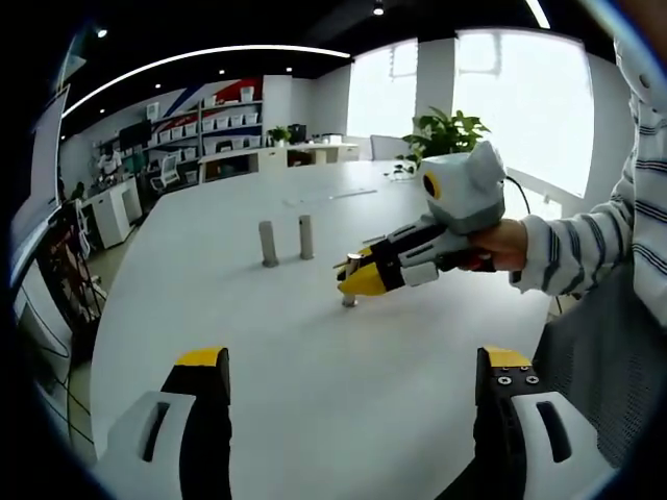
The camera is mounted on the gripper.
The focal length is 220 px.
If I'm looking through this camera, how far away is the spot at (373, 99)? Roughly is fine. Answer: About 316 centimetres
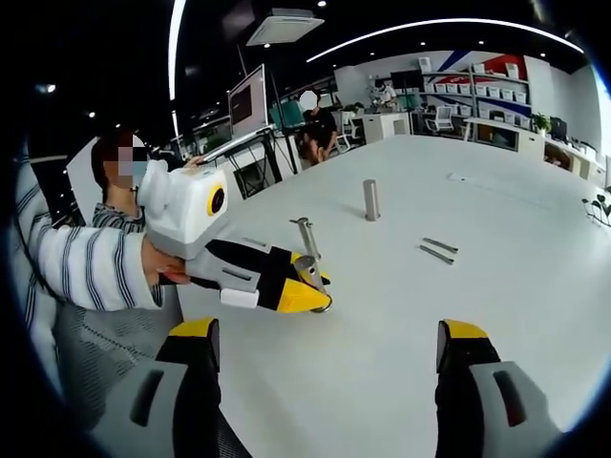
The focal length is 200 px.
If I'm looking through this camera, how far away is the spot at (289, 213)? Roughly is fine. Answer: About 41 centimetres
